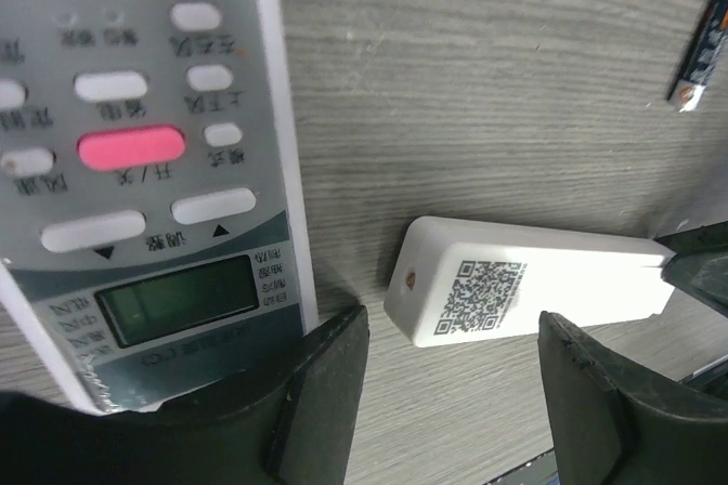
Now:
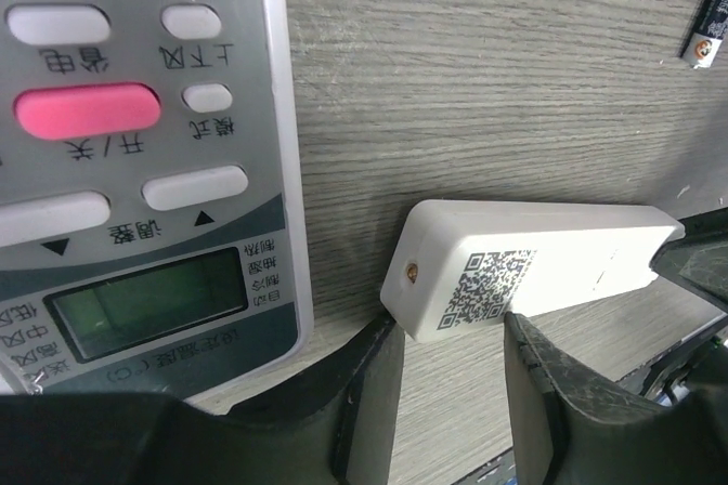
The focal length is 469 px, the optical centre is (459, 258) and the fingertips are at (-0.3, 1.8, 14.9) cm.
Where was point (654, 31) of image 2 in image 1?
[639, 78]
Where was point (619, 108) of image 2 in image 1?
[607, 146]
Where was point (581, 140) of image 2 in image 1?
[570, 174]
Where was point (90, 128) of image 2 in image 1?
[131, 160]
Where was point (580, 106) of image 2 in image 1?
[567, 144]
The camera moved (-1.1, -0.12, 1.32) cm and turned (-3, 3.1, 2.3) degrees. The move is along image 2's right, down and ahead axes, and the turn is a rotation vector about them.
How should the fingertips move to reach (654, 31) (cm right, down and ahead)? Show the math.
Match in image 1: (639, 78)
Lens distortion: small
Without the rotation = (639, 78) rotated by (3, -3.1, -2.3) degrees = (606, 46)
Disparity in x = 606 - 654 = -48 px
Pixels from centre = 606 - 459 = 147 px
Depth = (focal length × move right - pixels from centre × move ahead) / disparity = (469 × (-1.1) - 147 × 1.32) / (-48) = (-515.9 - 194.04) / (-48) = -709.94 / (-48) = 14.8 cm
Right of the camera = (x - centre x) × depth / focal length = (654 - 459) × 14.8 / 469 = 6.2 cm
Down from the camera = (y - centre y) × depth / focal length = (31 - 258) × 14.8 / 469 = -7.2 cm
From the fingertips = (right, down, depth) - fingertips = (6.2, -7.2, 14.8) - (-0.3, 1.8, 14.9) = (6.5, -9.0, -0.1) cm
Is that point where the fingertips would close? no
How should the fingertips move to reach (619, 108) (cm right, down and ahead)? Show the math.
Match in image 1: (607, 146)
Lens distortion: small
Without the rotation = (607, 146) rotated by (3, -3.1, -2.3) degrees = (576, 116)
Disparity in x = 576 - 619 = -43 px
Pixels from centre = 576 - 459 = 117 px
Depth = (focal length × move right - pixels from centre × move ahead) / disparity = (469 × (-1.1) - 117 × 1.32) / (-43) = (-515.9 - 154.44) / (-43) = -670.34 / (-43) = 15.6 cm
Right of the camera = (x - centre x) × depth / focal length = (619 - 459) × 15.6 / 469 = 5.3 cm
Down from the camera = (y - centre y) × depth / focal length = (108 - 258) × 15.6 / 469 = -5.0 cm
From the fingertips = (right, down, depth) - fingertips = (5.3, -5.0, 15.6) - (-0.3, 1.8, 14.9) = (5.6, -6.8, 0.7) cm
Is that point where the fingertips would close? no
